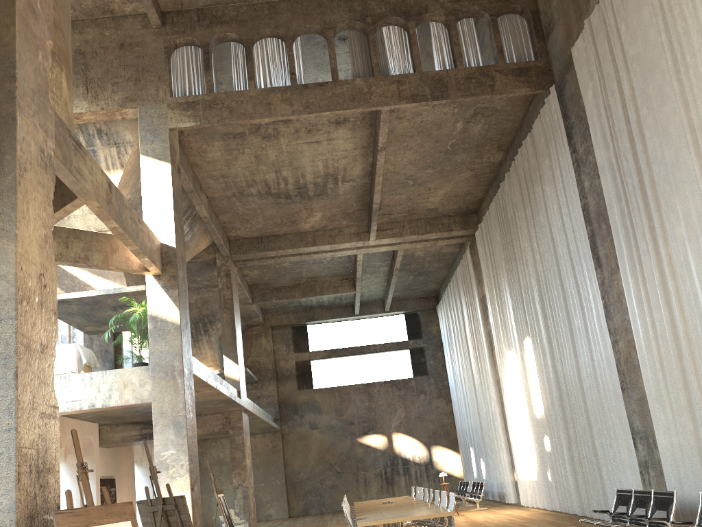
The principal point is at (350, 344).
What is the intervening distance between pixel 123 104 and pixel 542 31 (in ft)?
29.2

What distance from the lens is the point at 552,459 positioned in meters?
14.5

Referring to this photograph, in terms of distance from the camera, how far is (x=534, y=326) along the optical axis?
14.9 metres

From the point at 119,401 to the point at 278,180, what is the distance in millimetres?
7531

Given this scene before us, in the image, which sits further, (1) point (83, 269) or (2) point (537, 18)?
(1) point (83, 269)

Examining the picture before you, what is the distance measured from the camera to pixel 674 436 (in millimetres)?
9043

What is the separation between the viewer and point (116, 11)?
12.7 m

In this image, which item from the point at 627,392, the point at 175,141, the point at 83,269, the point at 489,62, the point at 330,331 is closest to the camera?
the point at 627,392

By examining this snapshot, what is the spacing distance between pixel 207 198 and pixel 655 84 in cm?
1147

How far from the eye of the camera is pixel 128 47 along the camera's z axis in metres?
12.6

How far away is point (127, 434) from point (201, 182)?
787 cm

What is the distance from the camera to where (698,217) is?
7.97 metres

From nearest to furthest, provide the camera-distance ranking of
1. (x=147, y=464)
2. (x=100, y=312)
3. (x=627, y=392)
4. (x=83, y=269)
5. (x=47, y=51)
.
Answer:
(x=47, y=51) → (x=627, y=392) → (x=83, y=269) → (x=100, y=312) → (x=147, y=464)

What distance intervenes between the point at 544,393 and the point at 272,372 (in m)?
15.5

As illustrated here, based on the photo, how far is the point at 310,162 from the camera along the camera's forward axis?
1533 cm

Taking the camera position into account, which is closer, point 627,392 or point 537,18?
point 627,392

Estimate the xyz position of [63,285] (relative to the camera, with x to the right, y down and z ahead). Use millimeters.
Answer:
(-6715, -1382, 14066)

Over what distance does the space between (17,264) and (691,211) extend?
805 cm

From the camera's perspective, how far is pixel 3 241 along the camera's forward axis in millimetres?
4427

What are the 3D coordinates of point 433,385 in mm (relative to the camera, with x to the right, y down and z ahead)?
(3848, 1873, 28067)

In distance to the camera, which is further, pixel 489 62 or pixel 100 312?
pixel 489 62

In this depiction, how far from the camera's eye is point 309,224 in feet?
62.3

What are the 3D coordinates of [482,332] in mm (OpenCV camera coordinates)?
(4407, -422, 20224)
